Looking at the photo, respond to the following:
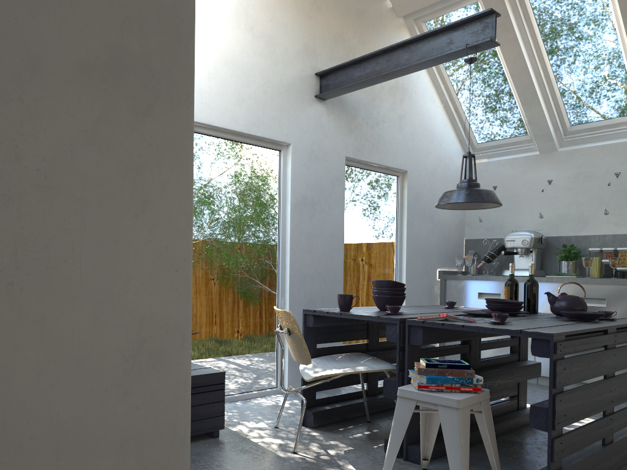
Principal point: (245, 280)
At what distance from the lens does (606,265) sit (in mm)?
5082

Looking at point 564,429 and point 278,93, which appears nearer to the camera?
point 564,429

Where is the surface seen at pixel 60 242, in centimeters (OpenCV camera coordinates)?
(-53, -11, 152)

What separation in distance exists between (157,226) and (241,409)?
8.46 feet

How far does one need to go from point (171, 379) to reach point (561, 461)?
1.91 m

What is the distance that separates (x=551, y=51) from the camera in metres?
5.01

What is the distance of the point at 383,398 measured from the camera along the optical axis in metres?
4.04

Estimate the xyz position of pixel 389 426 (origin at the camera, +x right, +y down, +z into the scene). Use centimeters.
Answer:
(96, 100, 367)

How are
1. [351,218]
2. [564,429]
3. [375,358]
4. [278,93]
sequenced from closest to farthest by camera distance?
1. [375,358]
2. [564,429]
3. [278,93]
4. [351,218]

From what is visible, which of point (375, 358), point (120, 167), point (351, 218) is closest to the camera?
point (120, 167)

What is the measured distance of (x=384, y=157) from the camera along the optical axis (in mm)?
5337

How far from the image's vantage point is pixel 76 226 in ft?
5.06

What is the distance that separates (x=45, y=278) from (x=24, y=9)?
2.39 ft

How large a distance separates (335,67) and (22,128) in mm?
3627

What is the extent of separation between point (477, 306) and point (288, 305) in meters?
2.35

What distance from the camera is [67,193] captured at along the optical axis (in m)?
1.53

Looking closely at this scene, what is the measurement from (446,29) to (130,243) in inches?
127

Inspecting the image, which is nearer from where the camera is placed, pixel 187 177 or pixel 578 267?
pixel 187 177

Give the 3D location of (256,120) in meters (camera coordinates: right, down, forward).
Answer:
(0.09, -1.28, 4.28)

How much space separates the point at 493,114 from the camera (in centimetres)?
583

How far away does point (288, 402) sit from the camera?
4270 millimetres

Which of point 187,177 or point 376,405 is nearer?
point 187,177

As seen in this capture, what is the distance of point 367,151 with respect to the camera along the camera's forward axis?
5165mm
